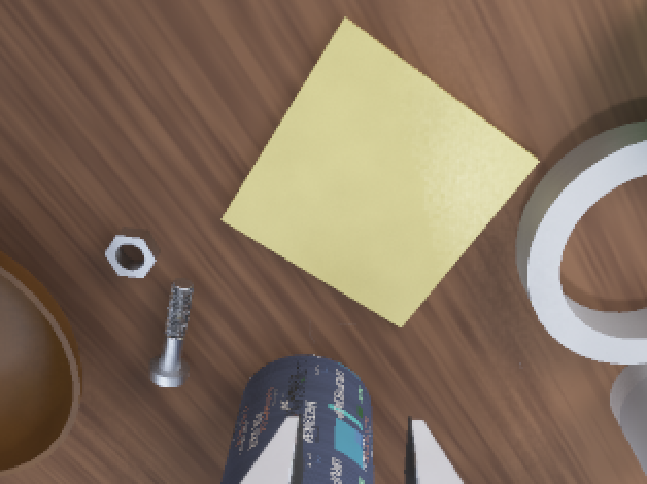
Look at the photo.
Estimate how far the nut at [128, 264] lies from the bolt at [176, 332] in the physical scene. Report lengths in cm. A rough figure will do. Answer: Looks like 4 centimeters.
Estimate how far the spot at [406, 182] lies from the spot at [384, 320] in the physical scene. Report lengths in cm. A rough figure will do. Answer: Looks like 7 centimeters.
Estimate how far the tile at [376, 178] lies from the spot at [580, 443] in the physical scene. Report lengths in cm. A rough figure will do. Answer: Looks like 18 centimeters.
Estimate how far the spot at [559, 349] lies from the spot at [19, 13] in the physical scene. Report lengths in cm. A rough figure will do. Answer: Looks like 27 centimeters.
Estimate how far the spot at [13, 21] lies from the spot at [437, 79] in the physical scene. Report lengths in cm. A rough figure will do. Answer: Looks like 16 centimeters.
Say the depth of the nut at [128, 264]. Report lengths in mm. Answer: I'd say 304 millimeters.
